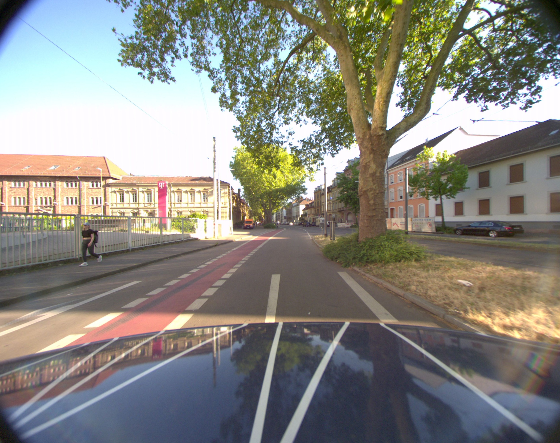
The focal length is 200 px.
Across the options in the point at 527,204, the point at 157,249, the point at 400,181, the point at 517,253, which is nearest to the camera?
the point at 517,253

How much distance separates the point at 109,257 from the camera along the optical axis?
9.53m

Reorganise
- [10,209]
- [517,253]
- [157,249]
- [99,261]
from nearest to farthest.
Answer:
[99,261] < [517,253] < [157,249] < [10,209]

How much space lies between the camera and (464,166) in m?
21.3

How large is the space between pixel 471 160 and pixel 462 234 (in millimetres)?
11399

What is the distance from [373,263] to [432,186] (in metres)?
21.8

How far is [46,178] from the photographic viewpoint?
39688mm

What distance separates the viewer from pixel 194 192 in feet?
141

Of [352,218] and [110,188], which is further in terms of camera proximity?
[352,218]

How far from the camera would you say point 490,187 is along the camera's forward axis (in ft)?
73.1

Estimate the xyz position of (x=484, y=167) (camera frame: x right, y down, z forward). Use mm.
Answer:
(23660, -6516, 22828)

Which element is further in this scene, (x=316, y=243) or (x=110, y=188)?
(x=110, y=188)

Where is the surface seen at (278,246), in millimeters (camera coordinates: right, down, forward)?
(-161, 1604, 14164)

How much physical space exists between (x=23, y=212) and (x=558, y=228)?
259 feet

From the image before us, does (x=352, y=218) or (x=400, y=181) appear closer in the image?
(x=400, y=181)

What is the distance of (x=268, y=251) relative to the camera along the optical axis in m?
11.7

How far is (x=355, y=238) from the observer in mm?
7916

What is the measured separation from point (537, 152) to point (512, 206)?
5.27 metres

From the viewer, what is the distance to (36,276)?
657cm

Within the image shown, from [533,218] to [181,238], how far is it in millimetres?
32649

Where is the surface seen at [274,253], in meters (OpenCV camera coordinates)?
(-0.37, 1.64, 10.72)

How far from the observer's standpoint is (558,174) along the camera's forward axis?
17276 millimetres

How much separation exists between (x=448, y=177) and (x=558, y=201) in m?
8.27
